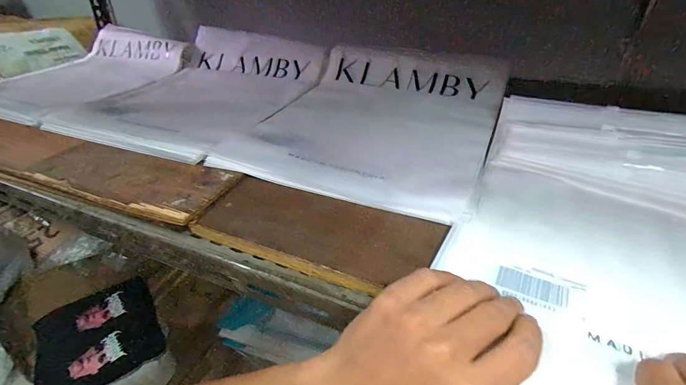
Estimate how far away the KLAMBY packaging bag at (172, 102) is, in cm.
60.9
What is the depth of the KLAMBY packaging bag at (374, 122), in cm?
48.8
